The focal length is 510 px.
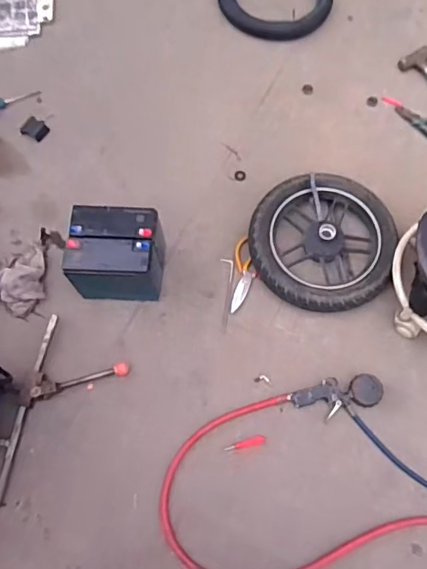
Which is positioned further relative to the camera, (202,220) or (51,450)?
(202,220)

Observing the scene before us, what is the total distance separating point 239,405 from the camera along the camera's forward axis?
1.081 meters

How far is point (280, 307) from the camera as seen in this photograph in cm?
115.7

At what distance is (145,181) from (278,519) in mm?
851

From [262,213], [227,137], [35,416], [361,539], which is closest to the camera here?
[361,539]

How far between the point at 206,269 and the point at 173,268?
7.8cm

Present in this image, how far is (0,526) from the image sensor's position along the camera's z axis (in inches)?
39.55

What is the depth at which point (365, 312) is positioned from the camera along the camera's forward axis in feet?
3.751

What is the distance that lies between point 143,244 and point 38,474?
0.510 meters

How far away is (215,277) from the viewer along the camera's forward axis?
1193 mm

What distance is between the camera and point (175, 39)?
56.95 inches

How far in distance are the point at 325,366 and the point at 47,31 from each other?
1199mm

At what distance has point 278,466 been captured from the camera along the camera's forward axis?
40.72 inches

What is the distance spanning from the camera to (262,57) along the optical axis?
1.429 m

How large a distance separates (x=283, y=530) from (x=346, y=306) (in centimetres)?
49.2

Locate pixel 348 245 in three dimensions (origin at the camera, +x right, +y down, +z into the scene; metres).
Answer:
(0.329, -0.090, 1.207)

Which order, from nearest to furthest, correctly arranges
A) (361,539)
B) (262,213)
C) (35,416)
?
(361,539)
(35,416)
(262,213)

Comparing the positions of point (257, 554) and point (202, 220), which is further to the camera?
point (202, 220)

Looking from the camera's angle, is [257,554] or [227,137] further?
[227,137]

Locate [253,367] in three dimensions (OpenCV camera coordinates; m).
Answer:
(0.093, 0.186, 1.108)

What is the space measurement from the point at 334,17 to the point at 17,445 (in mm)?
1402

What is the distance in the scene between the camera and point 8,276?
1164 millimetres

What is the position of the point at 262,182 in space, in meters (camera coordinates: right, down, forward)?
(0.132, -0.254, 1.306)
